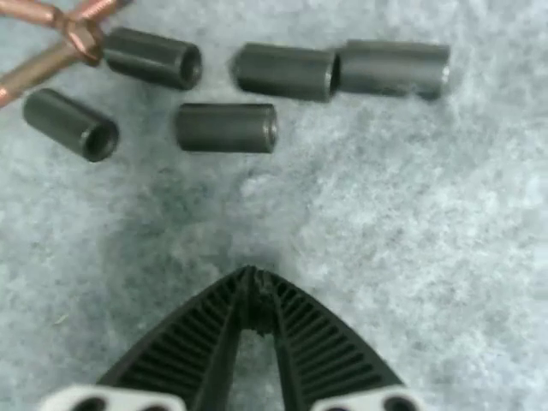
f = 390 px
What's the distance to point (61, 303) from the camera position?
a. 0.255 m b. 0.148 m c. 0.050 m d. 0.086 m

b.

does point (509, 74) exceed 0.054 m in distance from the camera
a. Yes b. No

a.

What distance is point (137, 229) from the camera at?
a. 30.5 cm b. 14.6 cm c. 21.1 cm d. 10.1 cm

b.

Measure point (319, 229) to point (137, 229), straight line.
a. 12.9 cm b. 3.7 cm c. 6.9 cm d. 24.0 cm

c.

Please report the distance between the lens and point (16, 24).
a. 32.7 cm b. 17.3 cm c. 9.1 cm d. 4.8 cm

b.

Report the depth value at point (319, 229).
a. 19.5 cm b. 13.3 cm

b.

